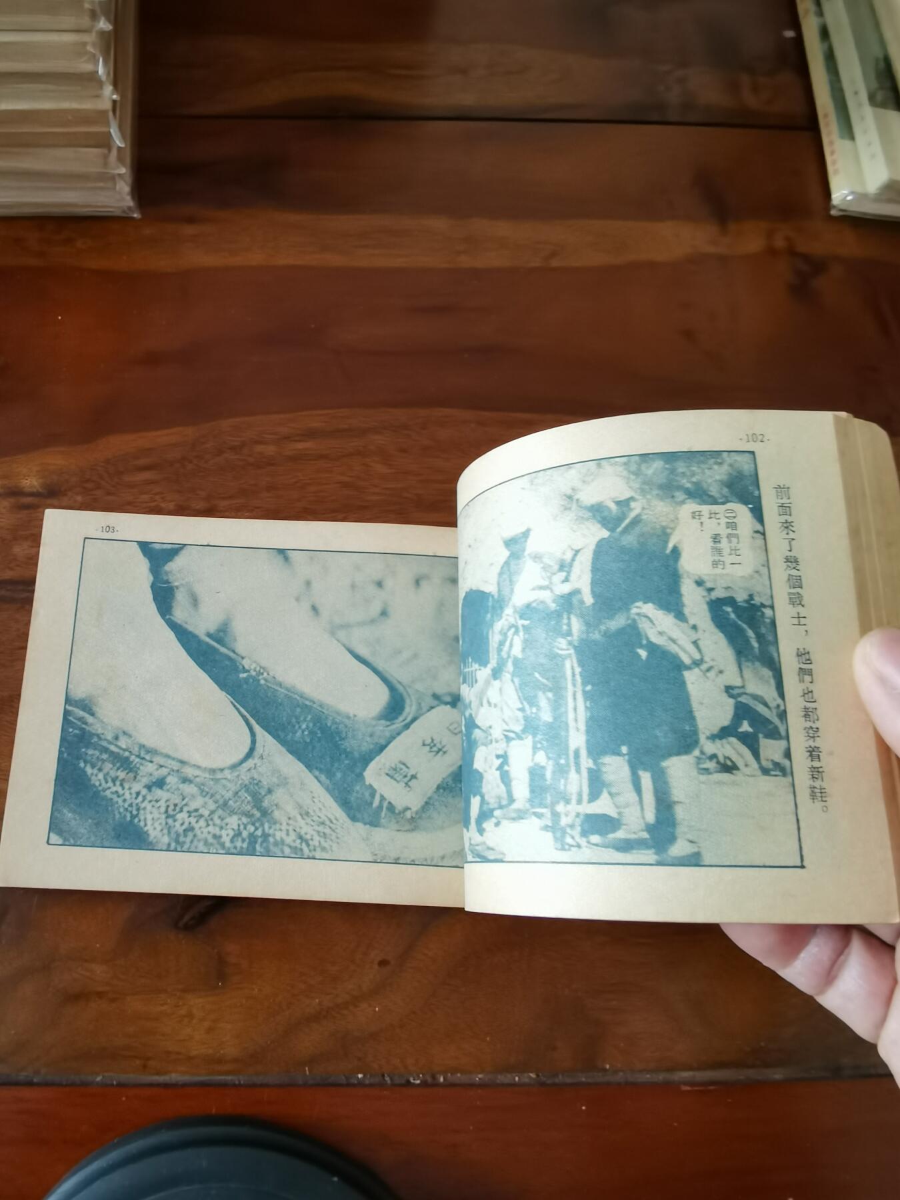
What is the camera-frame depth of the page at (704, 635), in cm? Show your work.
Edges: (679, 412), (679, 922)
Physical span across the view ~ 10.9 cm
Apparent span = 922 - 412 = 510 px
Focal length ~ 940 px
Distance from the camera = focal length * physical span / apparent span = 940 * 10.9 / 510 = 20.1 cm
